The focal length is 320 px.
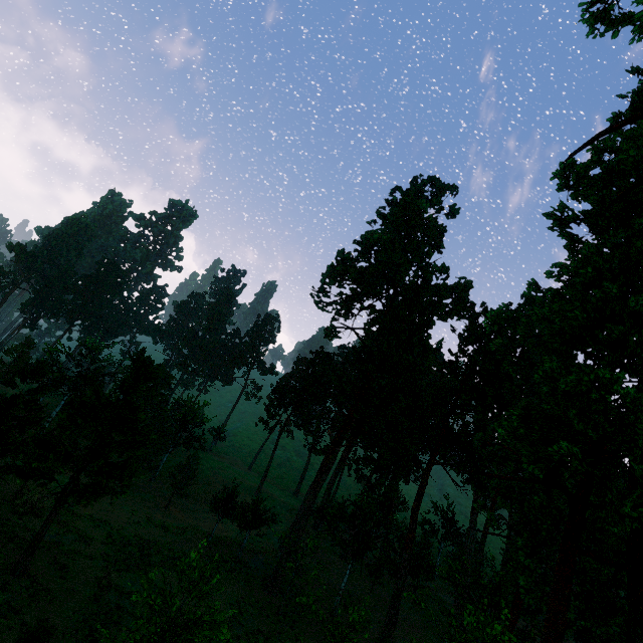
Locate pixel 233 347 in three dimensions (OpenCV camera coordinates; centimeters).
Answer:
(-1996, 582, 7300)

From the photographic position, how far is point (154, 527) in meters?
29.0

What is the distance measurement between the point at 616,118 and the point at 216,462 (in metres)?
61.7

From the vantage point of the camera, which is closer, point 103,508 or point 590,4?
point 590,4

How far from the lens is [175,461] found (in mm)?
48594

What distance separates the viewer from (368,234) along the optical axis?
35344mm

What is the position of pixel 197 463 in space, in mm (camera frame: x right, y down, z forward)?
(-14424, 16527, 37375)

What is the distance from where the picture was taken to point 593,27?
12.6 m

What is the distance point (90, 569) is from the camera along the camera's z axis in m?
17.7

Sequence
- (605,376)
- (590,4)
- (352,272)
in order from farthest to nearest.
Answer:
(352,272), (590,4), (605,376)

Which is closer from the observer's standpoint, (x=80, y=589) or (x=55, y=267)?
(x=80, y=589)

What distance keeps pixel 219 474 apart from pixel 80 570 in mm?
33445

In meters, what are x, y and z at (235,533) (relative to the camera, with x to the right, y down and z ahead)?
(-9.03, 22.33, 33.78)

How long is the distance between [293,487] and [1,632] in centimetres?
5572

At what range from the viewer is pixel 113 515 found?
91.0ft

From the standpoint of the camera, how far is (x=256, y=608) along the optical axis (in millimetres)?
21906

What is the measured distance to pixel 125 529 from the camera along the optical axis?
1026 inches

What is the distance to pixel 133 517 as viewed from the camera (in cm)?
2917

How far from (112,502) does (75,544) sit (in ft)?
34.1

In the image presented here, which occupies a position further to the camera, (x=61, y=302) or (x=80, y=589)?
(x=61, y=302)

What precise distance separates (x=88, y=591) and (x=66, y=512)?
1183 centimetres

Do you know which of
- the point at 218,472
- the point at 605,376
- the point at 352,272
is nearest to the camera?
the point at 605,376

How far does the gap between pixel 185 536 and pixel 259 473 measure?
34.8m
